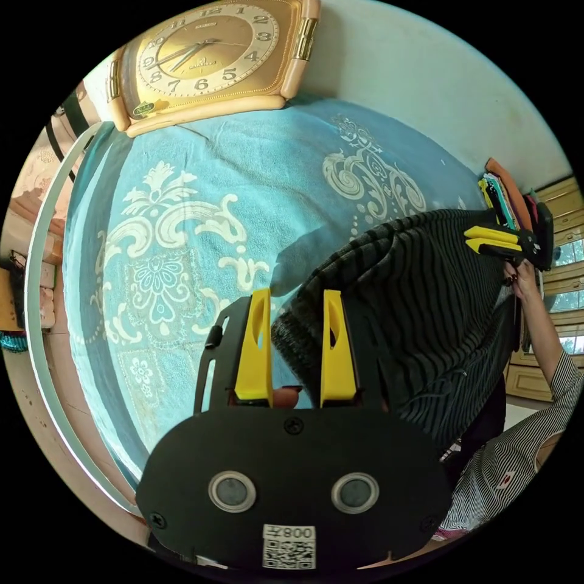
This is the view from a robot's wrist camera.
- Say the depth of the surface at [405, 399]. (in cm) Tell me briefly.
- It's about 23.1 cm away.
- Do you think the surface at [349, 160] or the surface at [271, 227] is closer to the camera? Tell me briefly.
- The surface at [271, 227], it seems.
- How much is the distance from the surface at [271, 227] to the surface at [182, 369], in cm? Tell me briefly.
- It's about 26.9 cm.
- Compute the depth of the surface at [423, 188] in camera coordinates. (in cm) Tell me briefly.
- It's roughly 35.8 cm from the lens.
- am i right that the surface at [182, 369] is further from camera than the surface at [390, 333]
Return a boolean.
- False
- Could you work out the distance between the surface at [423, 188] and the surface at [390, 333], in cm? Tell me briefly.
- I get 44.3 cm.
